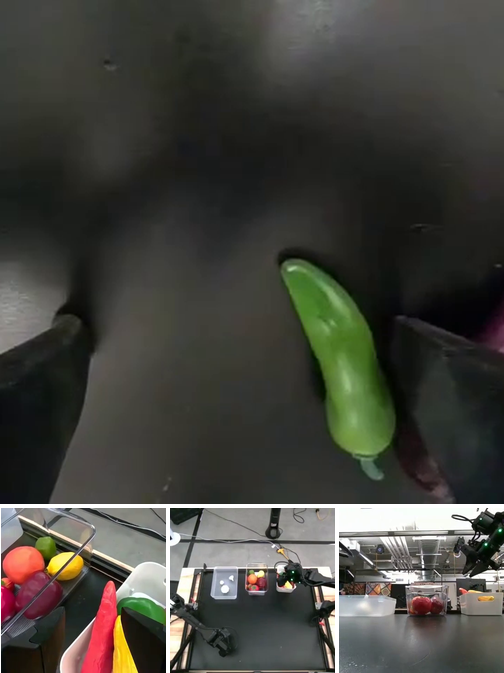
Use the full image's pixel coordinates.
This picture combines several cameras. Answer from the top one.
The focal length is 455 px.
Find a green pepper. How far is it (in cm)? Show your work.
Position in the image: (342, 355)
Edges: (320, 372), (376, 355)
Span in the image = √((376 - 320)² + (372 - 355)²) = 59 px
Real span ≈ 1.3 cm
Depth = focal length · real span / span in the image = 455 · 1.3 / 59 = 10.0 cm
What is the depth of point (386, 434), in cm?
10.5
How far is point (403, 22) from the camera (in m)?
0.08
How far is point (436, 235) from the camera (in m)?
0.10
